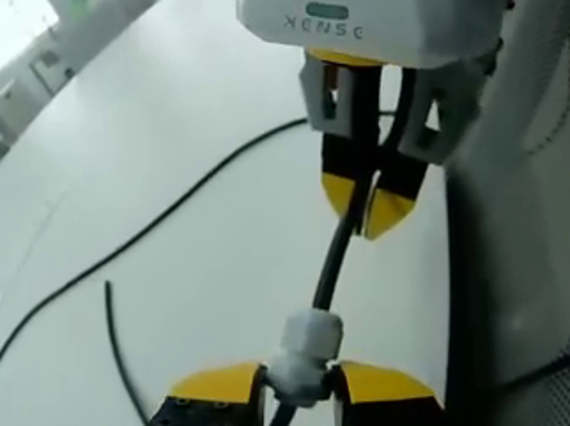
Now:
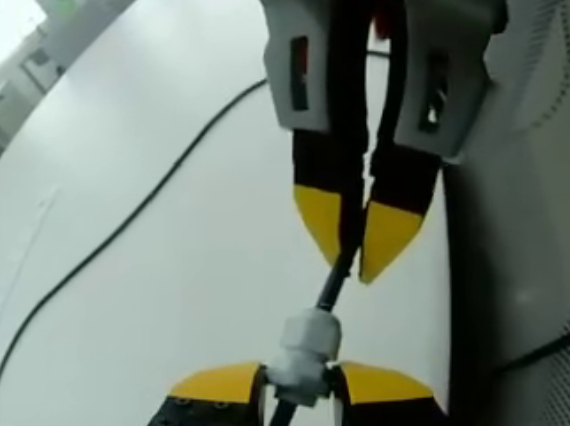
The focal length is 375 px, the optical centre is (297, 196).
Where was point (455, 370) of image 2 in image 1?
[453, 388]
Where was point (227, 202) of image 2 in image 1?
[235, 216]
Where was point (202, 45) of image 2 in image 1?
[215, 58]
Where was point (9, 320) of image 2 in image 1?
[8, 318]
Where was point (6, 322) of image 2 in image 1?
[4, 320]
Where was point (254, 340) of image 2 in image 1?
[256, 352]
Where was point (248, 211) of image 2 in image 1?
[256, 226]
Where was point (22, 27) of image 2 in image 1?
[33, 27]
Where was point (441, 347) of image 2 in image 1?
[440, 365]
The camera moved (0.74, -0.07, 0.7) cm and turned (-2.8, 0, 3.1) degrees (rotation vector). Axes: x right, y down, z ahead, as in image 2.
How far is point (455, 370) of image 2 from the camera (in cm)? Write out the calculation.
In image 1: (453, 388)
Lens distortion: too large to triangulate
Depth by eye ≈ 19.4 cm
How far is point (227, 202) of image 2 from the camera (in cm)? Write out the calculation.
In image 1: (235, 216)
Lens distortion: small
Without the rotation = (235, 216) rotated by (2.8, 0, -3.1) degrees = (236, 201)
Parallax in x = 236 − 227 = 9 px, too small to triangulate
Depth by eye ≈ 35.1 cm
